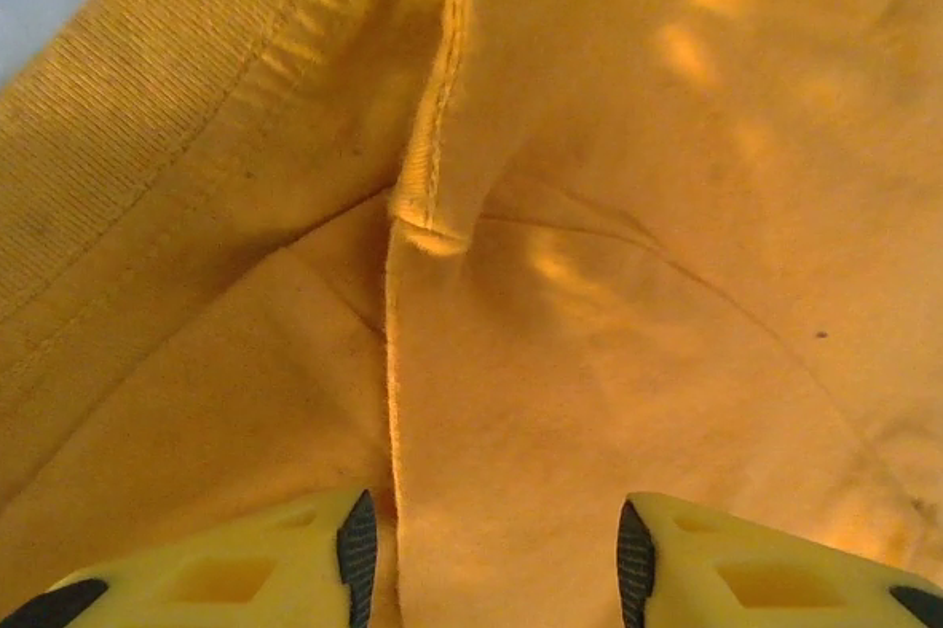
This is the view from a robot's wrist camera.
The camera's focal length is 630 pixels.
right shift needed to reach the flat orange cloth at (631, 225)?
Yes.
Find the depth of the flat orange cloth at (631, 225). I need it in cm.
Approximately 12.5cm.
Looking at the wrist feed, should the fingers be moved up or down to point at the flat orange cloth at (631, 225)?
Nudge it up.
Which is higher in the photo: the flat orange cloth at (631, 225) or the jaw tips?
The flat orange cloth at (631, 225) is higher in the photo.
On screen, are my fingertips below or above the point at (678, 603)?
The fingertips appear above the point at (678, 603) in the photo.
